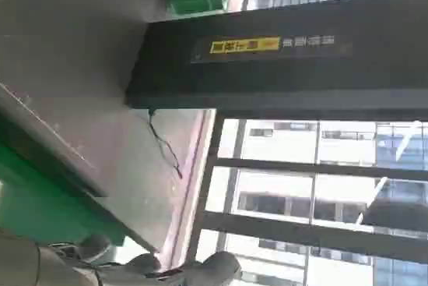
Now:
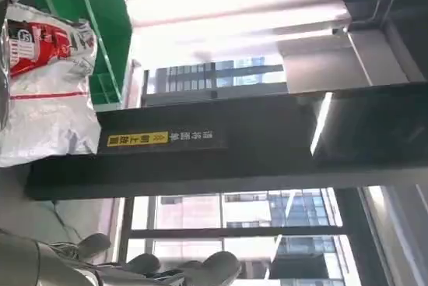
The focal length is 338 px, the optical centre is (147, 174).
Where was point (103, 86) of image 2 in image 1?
out of view
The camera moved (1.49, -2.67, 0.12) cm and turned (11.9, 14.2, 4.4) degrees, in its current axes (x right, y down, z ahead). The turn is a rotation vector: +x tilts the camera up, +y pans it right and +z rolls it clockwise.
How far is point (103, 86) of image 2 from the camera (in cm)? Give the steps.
Same point in image 1: out of view, so can't triangulate
Depth by eye ≈ 70.2 cm
